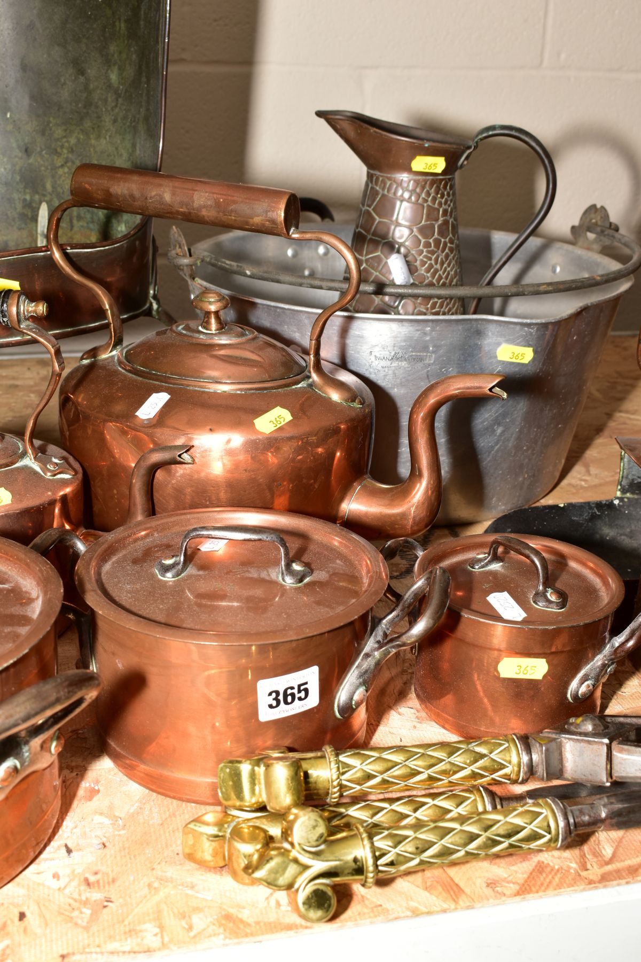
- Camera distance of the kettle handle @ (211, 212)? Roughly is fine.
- 87 centimetres.
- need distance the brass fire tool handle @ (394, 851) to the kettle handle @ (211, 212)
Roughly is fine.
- 39 centimetres.
